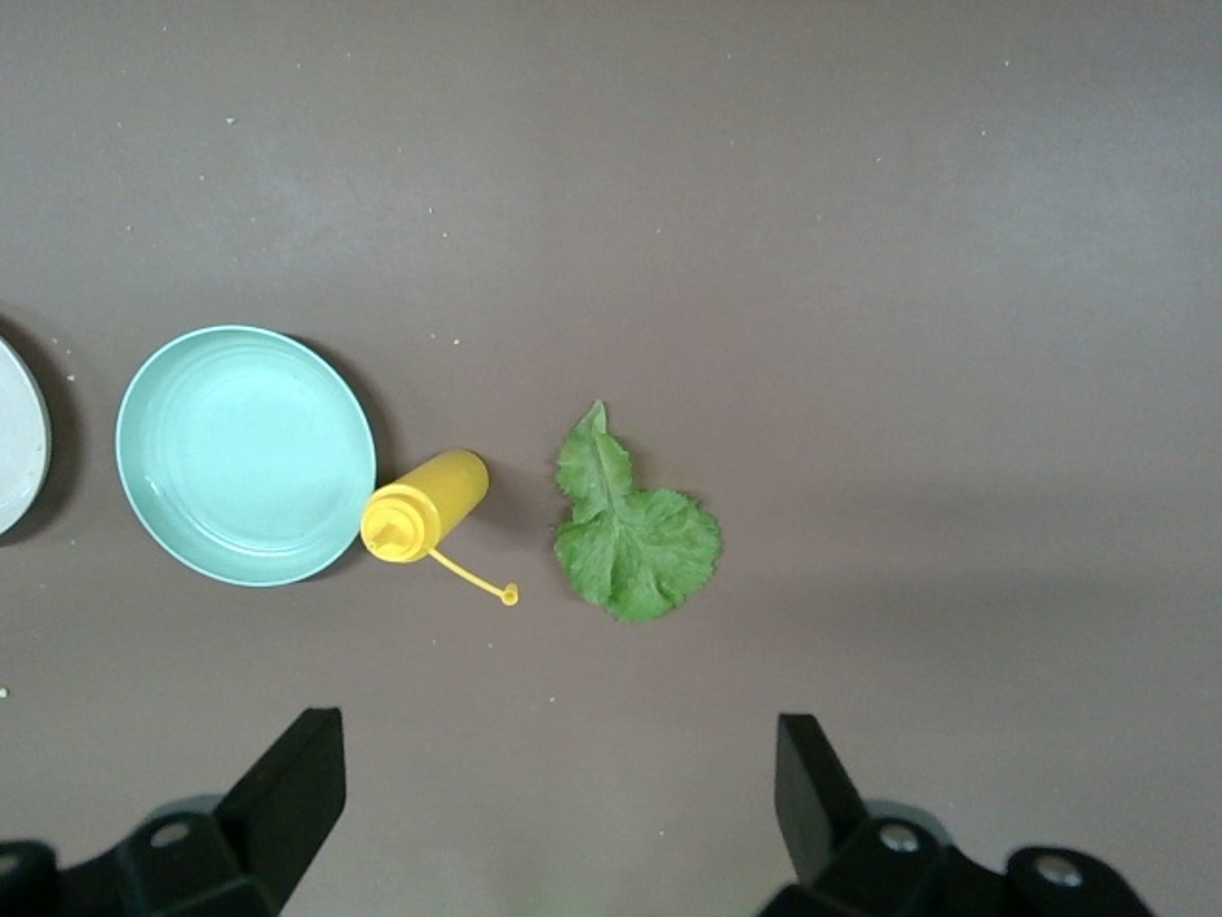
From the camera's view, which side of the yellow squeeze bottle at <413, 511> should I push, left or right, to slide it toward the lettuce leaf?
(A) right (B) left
(B)
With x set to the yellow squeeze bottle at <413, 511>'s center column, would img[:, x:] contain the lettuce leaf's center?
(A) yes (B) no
(A)
